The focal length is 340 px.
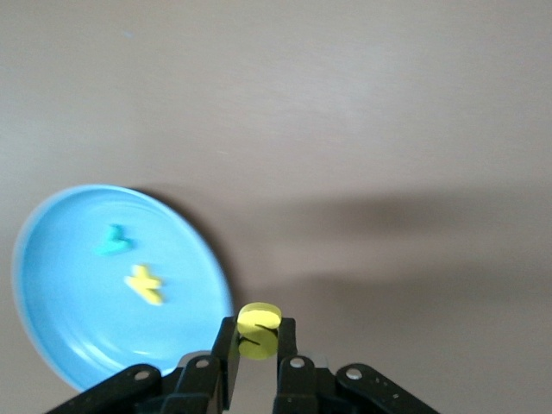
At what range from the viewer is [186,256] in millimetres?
268

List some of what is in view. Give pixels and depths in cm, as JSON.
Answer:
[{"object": "blue plate", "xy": [59, 336], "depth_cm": 30.4}]

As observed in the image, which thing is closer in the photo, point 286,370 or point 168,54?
point 286,370

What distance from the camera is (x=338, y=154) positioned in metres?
0.236

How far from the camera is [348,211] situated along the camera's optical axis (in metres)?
0.241

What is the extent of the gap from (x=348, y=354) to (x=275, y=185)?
14.4 cm

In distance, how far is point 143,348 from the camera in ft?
0.979

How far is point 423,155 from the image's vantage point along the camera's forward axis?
223 millimetres

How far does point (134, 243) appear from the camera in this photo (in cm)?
27.8

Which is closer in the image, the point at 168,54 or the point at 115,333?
the point at 168,54

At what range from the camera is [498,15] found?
0.200m

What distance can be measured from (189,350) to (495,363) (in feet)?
0.780

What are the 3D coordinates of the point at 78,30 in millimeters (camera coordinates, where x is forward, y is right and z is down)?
(261, -157, -142)

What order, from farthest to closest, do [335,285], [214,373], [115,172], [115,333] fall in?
[115,333] → [115,172] → [335,285] → [214,373]

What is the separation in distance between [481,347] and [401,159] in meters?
0.148

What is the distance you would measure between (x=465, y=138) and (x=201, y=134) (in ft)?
0.607

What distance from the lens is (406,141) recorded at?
22.4 centimetres

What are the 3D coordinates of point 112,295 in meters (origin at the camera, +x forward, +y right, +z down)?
(0.294, -0.147, 0.075)
